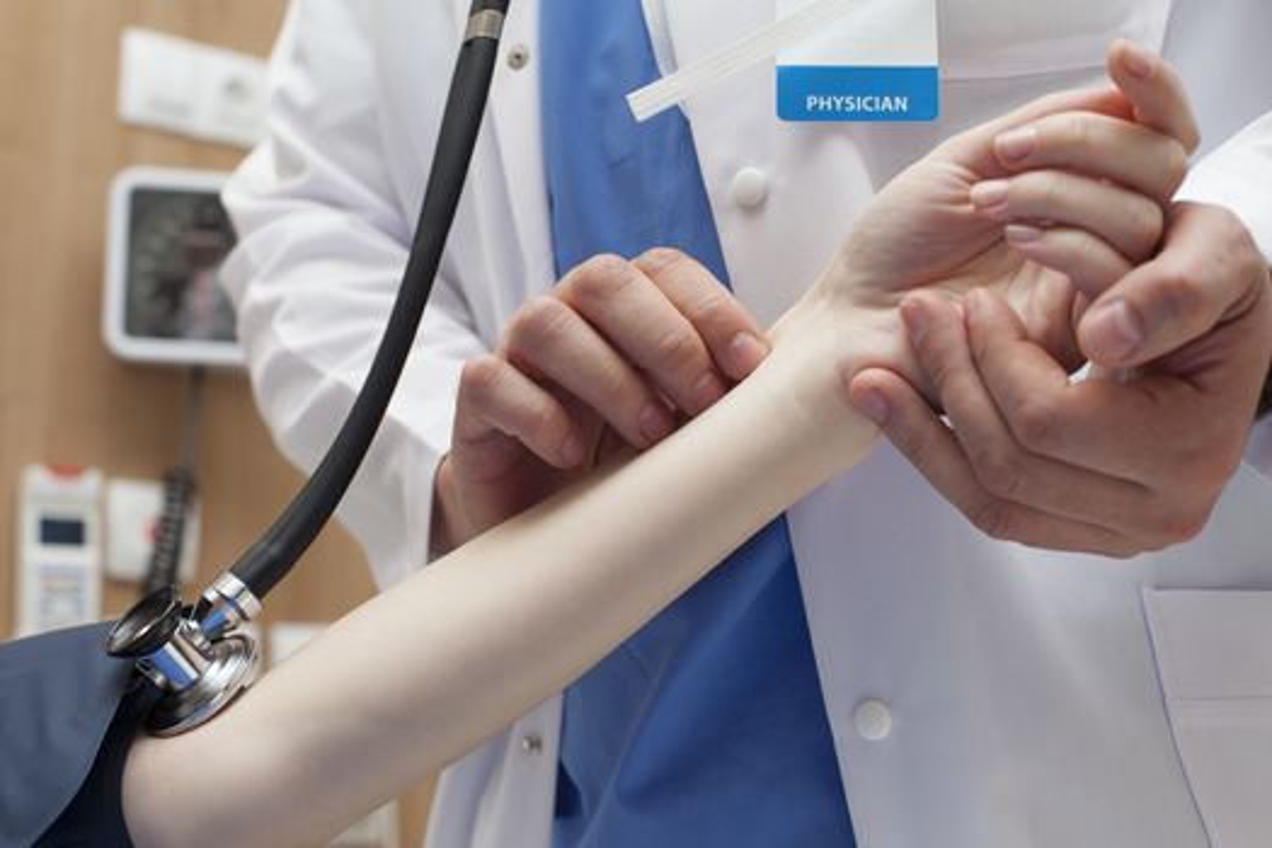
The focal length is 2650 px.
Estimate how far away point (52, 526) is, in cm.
185.7
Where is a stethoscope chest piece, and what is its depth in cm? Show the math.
Pixel: (182, 662)
Opposite edges: (129, 611), (226, 703)
Size in the image = √((226 - 129)² + (703 - 611)²) = 134 px
Physical size ≈ 5.0 cm
Depth = focal length · physical size / size in the image = 2650 · 5.0 / 134 = 98.9 cm
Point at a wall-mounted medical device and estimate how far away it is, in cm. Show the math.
Pixel: (168, 270)
Opposite edges: (161, 168), (175, 364)
Size in the image = √((175 - 161)² + (364 - 168)²) = 196 px
Physical size ≈ 14.4 cm
Depth = focal length · physical size / size in the image = 2650 · 14.4 / 196 = 194.7 cm
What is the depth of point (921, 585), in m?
1.007
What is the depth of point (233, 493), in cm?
196.8
